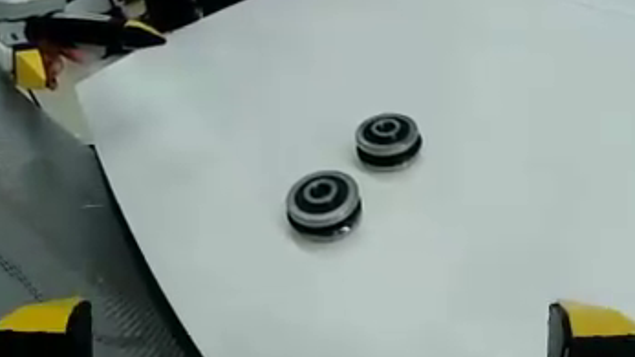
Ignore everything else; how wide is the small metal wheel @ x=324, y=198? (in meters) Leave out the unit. 0.039
